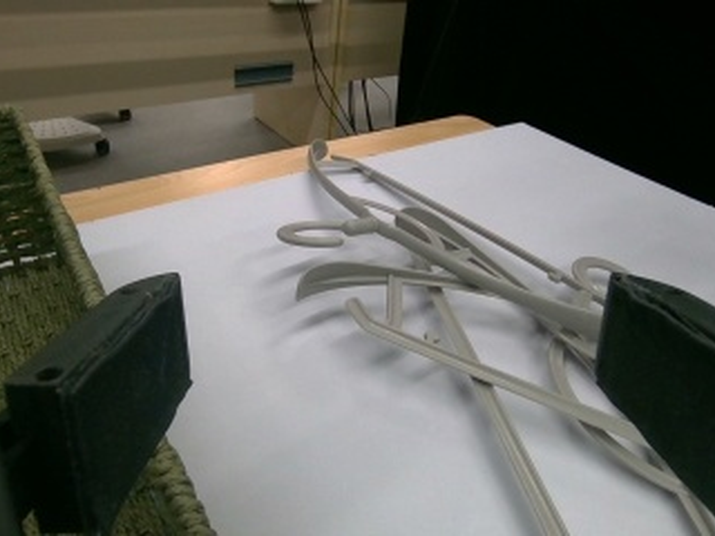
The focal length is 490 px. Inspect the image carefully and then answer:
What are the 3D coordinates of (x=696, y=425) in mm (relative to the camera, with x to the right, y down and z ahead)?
(50, 23, 73)

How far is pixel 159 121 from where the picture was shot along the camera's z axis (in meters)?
2.02

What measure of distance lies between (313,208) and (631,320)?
39.3 centimetres

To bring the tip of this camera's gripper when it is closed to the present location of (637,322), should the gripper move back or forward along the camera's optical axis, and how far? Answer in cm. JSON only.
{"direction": "back", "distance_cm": 3.1}

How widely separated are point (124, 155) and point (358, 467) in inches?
70.63

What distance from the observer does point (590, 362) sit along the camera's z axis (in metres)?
0.33

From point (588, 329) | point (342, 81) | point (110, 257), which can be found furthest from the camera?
point (342, 81)

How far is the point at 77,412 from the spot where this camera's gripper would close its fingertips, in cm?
6.9

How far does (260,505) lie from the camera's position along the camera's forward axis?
0.23 meters

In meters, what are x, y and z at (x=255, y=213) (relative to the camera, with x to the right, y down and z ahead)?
(-0.094, -0.051, 0.446)

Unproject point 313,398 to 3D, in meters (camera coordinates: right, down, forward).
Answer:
(-0.026, 0.078, 0.289)

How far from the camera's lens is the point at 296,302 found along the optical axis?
354mm

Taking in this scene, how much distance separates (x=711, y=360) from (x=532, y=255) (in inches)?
15.20

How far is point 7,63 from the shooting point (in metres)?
1.12

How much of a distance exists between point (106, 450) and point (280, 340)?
259mm

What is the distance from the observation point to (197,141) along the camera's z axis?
6.225ft

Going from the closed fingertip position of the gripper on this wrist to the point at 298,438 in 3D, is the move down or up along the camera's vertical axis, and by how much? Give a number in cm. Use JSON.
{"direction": "down", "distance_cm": 8.7}

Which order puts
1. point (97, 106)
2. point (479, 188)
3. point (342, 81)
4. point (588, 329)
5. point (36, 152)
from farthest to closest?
1. point (342, 81)
2. point (97, 106)
3. point (479, 188)
4. point (588, 329)
5. point (36, 152)

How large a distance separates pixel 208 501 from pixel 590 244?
397mm

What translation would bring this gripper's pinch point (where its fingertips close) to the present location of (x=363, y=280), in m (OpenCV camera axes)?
(-0.002, 0.002, 0.245)

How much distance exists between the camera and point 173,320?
3.47 inches

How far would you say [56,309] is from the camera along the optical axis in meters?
0.31

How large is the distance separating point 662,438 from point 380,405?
0.725 feet

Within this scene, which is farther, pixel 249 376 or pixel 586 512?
pixel 249 376

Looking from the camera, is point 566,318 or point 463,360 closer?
point 463,360

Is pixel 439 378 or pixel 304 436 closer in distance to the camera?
pixel 304 436

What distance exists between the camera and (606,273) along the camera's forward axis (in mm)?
428
